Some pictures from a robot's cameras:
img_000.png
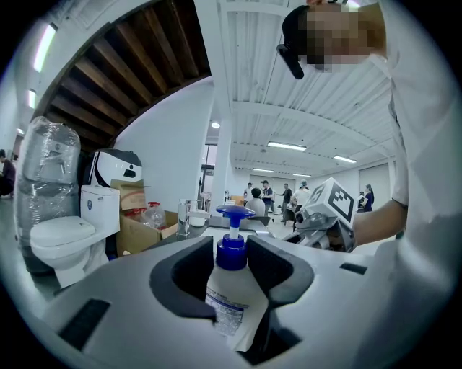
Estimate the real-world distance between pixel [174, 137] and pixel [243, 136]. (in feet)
Measured in 3D, the distance from pixel [174, 137] to pixel [243, 136] is 8.3 feet.
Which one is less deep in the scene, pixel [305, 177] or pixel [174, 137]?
Of the two, pixel [305, 177] and pixel [174, 137], the one nearest the camera is pixel [174, 137].
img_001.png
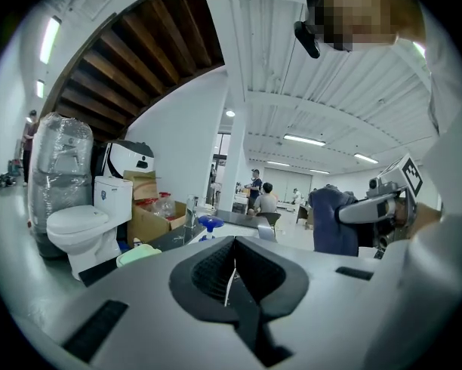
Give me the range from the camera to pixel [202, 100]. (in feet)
The distance from the camera to pixel [202, 100] is 4.3 feet.
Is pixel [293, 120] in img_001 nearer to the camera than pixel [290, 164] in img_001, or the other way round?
Between pixel [290, 164] in img_001 and pixel [293, 120] in img_001, the one more in the foreground is pixel [293, 120] in img_001.
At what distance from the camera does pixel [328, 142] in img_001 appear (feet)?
From where the picture was taken, pixel [328, 142] in img_001 is about 9.3 feet away.
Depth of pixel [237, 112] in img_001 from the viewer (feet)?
Pixel [237, 112] in img_001 sits 6.9 feet from the camera.
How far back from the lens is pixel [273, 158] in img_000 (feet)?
Pixel [273, 158] in img_000 appears at a camera distance of 13.9 feet.
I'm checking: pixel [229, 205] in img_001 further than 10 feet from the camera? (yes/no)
no
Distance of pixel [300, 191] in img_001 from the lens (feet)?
The image puts pixel [300, 191] in img_001 at a depth of 14.4 feet.
